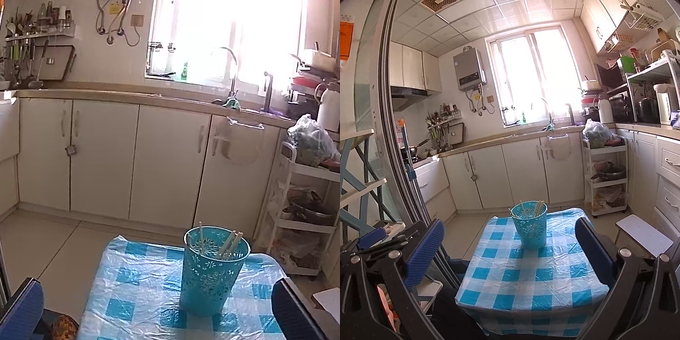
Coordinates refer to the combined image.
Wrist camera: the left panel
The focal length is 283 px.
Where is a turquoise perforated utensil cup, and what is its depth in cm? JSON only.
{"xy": [213, 275], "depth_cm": 51.4}
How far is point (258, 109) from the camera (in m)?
1.768
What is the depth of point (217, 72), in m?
1.816
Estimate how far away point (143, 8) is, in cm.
163.8
